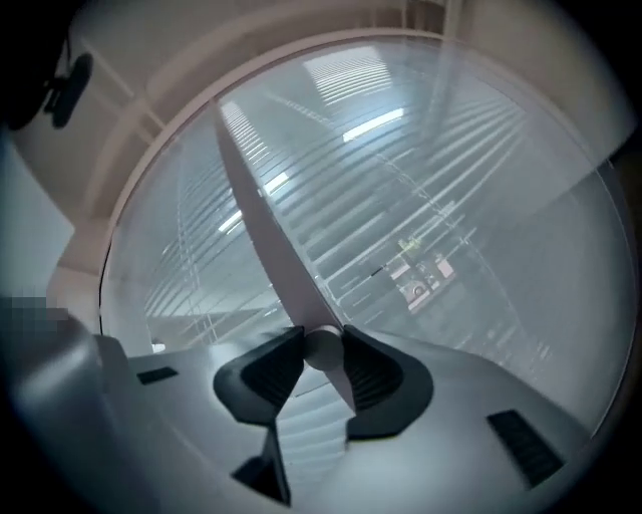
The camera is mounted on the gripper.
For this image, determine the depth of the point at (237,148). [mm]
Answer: Approximately 204 millimeters.
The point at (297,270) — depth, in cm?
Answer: Approximately 12.0 centimeters.
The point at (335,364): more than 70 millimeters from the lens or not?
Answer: Yes.
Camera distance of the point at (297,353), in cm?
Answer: Approximately 9.2 centimeters.
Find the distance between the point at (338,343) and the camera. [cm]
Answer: Approximately 9.7 centimeters.
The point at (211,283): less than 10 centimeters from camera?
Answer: No.
